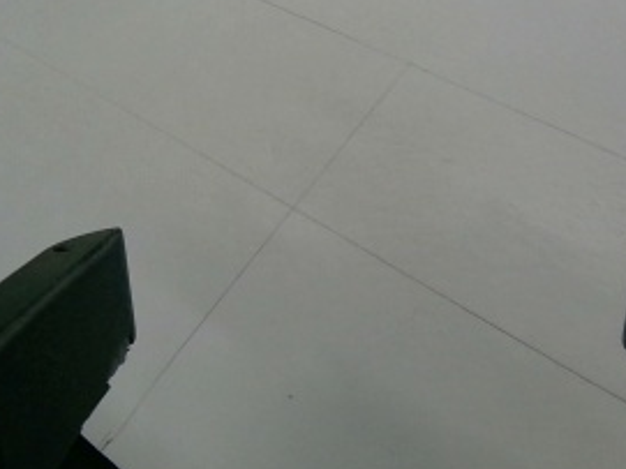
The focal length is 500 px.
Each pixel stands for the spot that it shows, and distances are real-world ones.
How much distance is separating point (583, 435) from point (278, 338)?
10.6 centimetres

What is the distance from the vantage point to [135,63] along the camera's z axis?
248 mm

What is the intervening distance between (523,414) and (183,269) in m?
0.133

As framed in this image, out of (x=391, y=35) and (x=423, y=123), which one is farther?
(x=391, y=35)

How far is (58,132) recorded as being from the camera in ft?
0.762

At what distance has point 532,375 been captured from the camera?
170 mm

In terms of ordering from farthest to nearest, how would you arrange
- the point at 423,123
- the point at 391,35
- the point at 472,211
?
1. the point at 391,35
2. the point at 423,123
3. the point at 472,211

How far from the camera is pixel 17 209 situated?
216 mm

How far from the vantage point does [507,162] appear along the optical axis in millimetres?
206

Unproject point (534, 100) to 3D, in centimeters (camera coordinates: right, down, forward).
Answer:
(9.9, -6.0, 21.9)

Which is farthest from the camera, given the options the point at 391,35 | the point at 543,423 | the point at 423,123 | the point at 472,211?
the point at 391,35

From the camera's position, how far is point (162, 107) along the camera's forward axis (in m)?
0.234

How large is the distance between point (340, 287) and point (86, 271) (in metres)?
0.121

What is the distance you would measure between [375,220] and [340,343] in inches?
2.00

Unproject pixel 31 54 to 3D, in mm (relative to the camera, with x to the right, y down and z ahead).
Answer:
(-143, -92, 256)

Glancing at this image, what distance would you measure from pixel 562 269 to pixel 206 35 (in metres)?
0.197

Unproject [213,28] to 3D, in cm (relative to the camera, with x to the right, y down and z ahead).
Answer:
(-5.0, -10.5, 25.4)

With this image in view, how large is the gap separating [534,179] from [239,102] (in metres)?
0.134

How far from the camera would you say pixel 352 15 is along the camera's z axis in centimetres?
25.1

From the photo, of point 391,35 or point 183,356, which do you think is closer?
point 183,356

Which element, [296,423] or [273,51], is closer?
[296,423]

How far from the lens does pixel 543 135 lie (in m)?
0.211

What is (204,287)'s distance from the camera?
0.636ft
